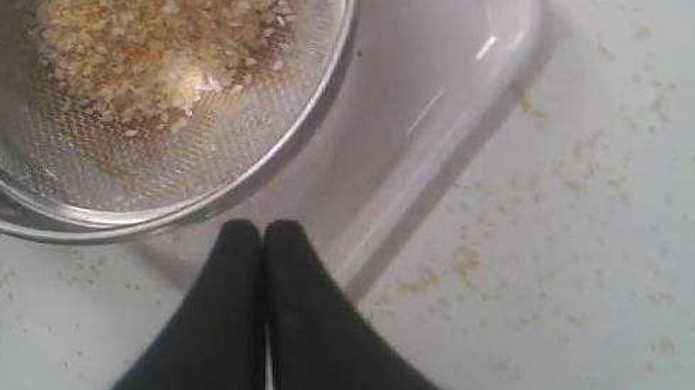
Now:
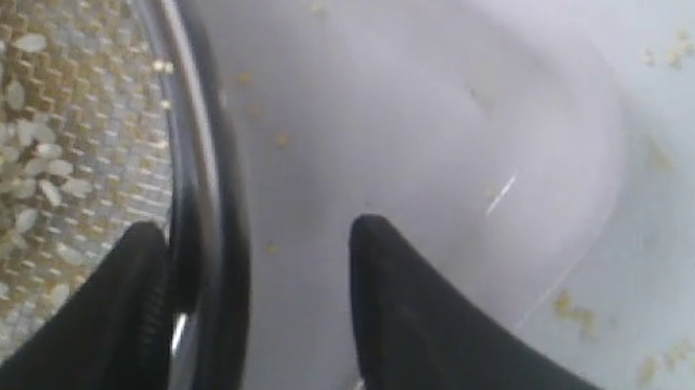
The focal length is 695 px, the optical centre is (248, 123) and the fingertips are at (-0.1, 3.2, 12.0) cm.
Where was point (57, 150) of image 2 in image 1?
[286, 3]
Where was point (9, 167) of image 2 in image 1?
[265, 8]
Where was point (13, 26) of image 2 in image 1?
out of view
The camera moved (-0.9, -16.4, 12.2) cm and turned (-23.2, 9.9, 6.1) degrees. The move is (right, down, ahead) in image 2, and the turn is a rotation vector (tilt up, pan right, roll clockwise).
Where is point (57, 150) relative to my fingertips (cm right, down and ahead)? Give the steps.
Match in image 1: (286, 3)
Lens distortion: small
Without the rotation = (286, 3) rotated by (23.2, -9.9, -6.1) degrees = (127, -328)
Disparity in y = -328 - 150 = -478 px
Pixels from centre = -328 - 123 = -451 px
Depth = (focal length * move down - pixels from centre * move ahead) / disparity = (695 * (-16.4) - (-451) * 12.2) / (-478) = (-11398 - (-5502.2)) / (-478) = -5895.8 / (-478) = 12.3 cm
Right of the camera = (x - centre x) * depth / focal length = (57 - 248) * 12.3 / 695 = -3.4 cm
Down from the camera = (y - centre y) * depth / focal length = (150 - 123) * 12.3 / 695 = 0.5 cm
Offset = (right, down, depth) - fingertips = (-3.4, 0.5, 12.3) - (-0.1, 3.2, 12.0) = (-3.3, -2.7, 0.3) cm
Between the fingers? no
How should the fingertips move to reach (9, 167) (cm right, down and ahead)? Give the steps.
Match in image 1: (265, 8)
Lens distortion: small
Without the rotation = (265, 8) rotated by (23.2, -9.9, -6.1) degrees = (103, -320)
Disparity in y = -320 - 167 = -487 px
Pixels from centre = -320 - 123 = -443 px
Depth = (focal length * move down - pixels from centre * move ahead) / disparity = (695 * (-16.4) - (-443) * 12.2) / (-487) = (-11398 - (-5404.6)) / (-487) = -5993.4 / (-487) = 12.3 cm
Right of the camera = (x - centre x) * depth / focal length = (9 - 248) * 12.3 / 695 = -4.2 cm
Down from the camera = (y - centre y) * depth / focal length = (167 - 123) * 12.3 / 695 = 0.8 cm
Offset = (right, down, depth) - fingertips = (-4.2, 0.8, 12.3) - (-0.1, 3.2, 12.0) = (-4.1, -2.4, 0.3) cm
Between the fingers? no
